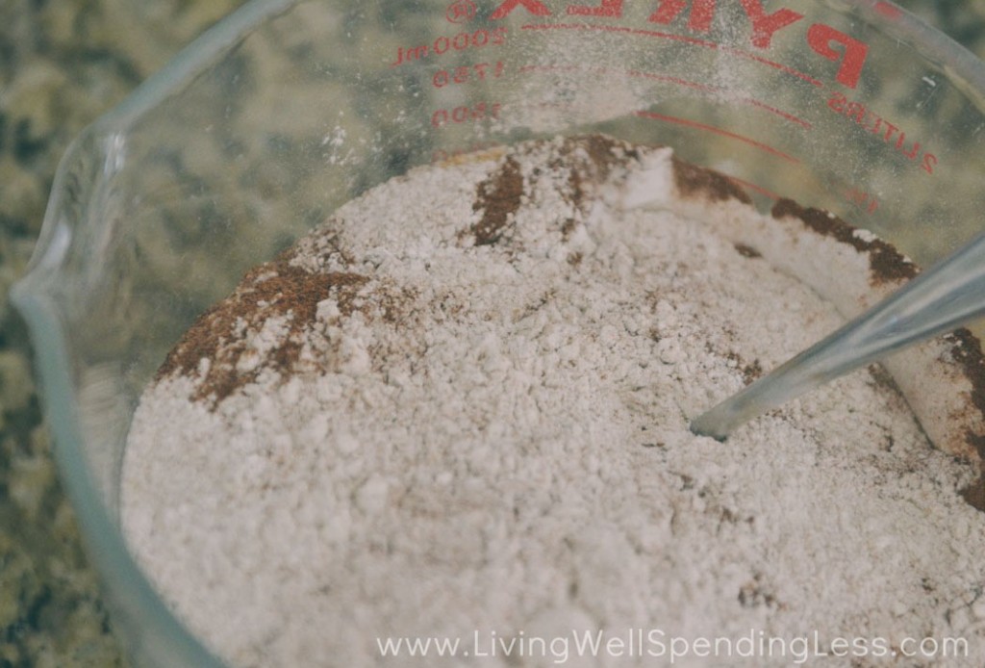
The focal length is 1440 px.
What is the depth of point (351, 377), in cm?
25.6
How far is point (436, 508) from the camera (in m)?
0.240
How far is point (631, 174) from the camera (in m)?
0.293
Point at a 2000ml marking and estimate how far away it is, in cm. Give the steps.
Location: (451, 44)
Edge pixels: (391, 64), (505, 33)
Apparent size = sqrt((505 - 391)^2 + (64 - 33)^2) = 118 px
Physical size: about 2.4 cm
Distance = focal length * physical size / apparent size = 1440 * 2.4 / 118 = 29.3 cm
